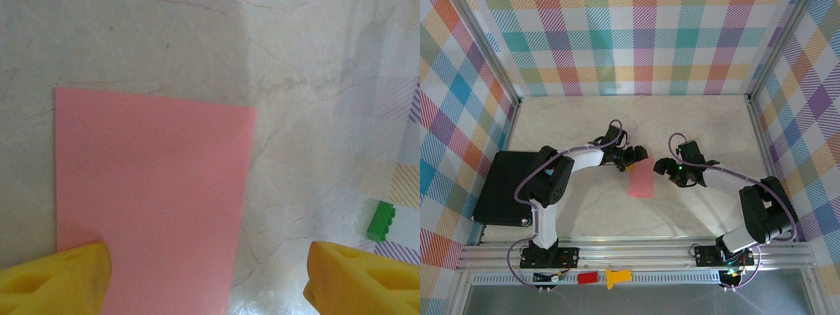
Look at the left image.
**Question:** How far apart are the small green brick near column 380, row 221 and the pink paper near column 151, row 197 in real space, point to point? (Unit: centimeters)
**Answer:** Approximately 45.9 centimeters.

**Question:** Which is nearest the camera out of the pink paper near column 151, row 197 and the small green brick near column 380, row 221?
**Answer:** The nearer one is the pink paper.

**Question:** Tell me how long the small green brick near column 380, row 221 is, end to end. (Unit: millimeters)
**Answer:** Estimated 69 millimeters.

